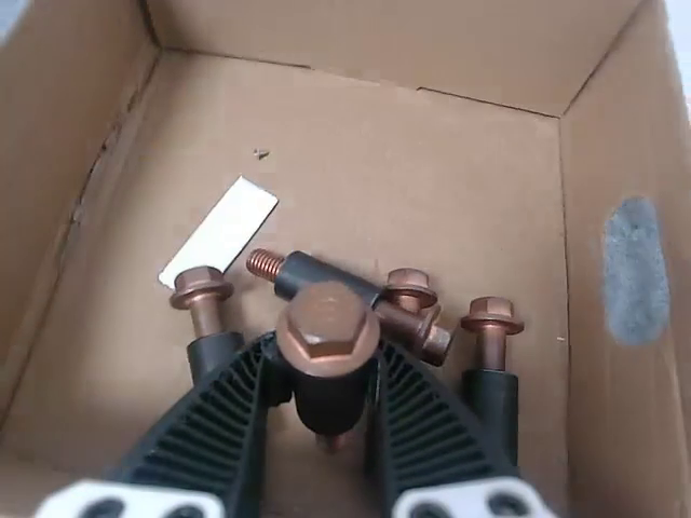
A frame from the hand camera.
Q1. In this image, which is closer: the cardboard box at [378, 44] or pixel [86, 38]?
A1. pixel [86, 38]

Q2. In this image, which is closer: pixel [476, 301] or pixel [363, 69]?
A2. pixel [476, 301]

Q3. In this image, which is closer: pixel [554, 264] or pixel [272, 466]?
A3. pixel [272, 466]

Q4. In this image, which is closer: pixel [415, 227] or pixel [28, 381]?
A4. pixel [28, 381]

Q5. how far the white slip at [221, 236] from pixel [554, 264]
I need it in mm.
A5. 132

Q6. how far away is the white slip at [221, 236] from the camera in this shot
I need it in mm.
A6. 184

